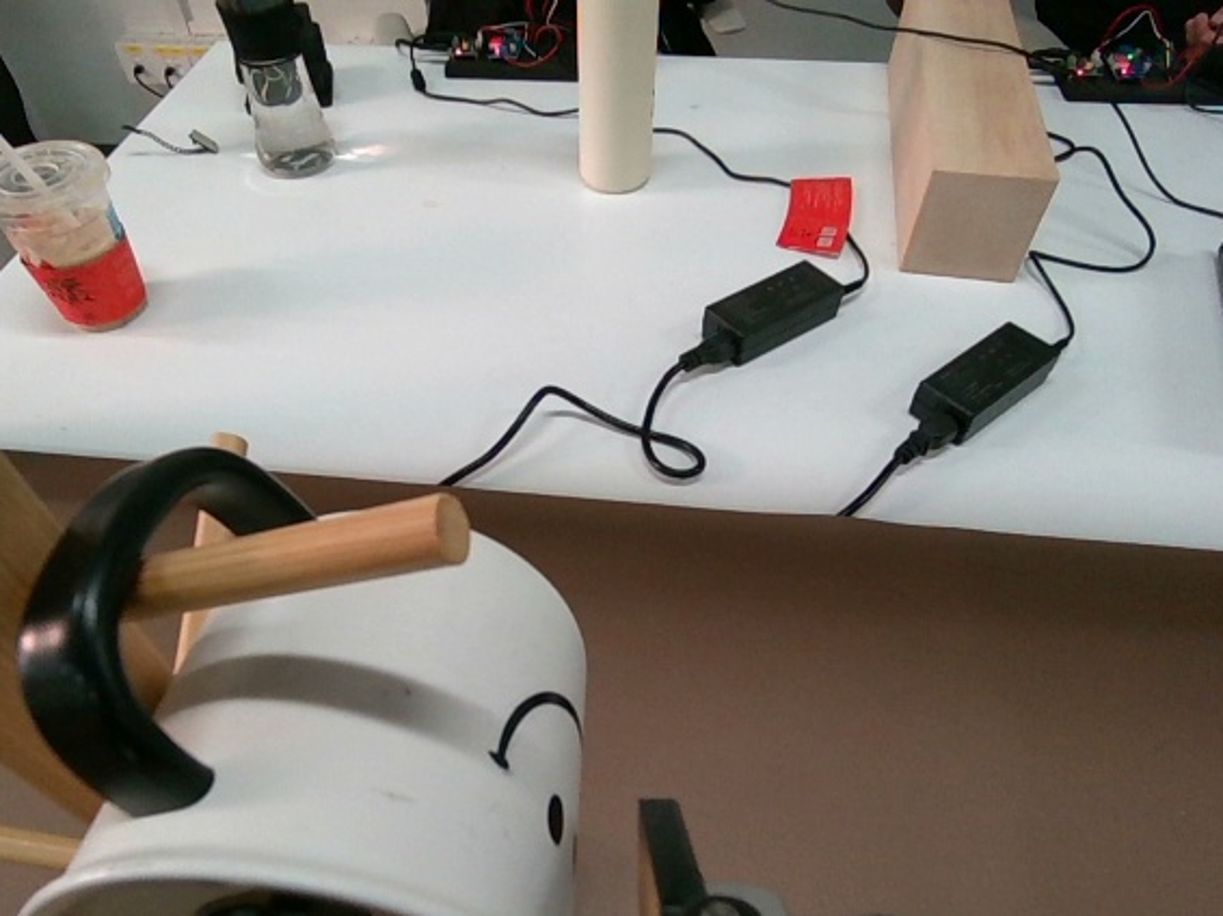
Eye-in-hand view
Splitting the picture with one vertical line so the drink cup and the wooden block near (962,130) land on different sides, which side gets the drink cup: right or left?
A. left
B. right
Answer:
A
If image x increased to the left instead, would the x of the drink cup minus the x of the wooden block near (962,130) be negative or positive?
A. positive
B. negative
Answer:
A
